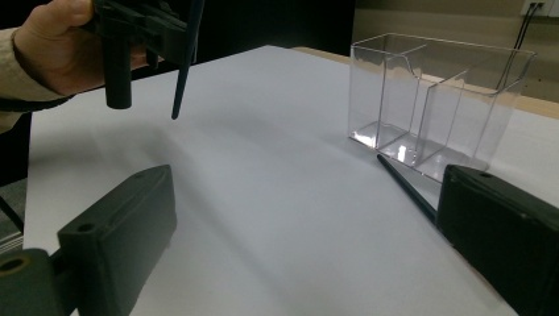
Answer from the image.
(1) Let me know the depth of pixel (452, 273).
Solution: About 177 mm from the camera.
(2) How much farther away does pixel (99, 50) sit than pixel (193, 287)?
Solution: Roughly 85 mm.
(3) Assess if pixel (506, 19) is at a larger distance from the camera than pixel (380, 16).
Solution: No
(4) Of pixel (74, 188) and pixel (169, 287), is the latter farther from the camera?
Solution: No
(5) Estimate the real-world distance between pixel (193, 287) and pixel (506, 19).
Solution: It's about 1502 mm.
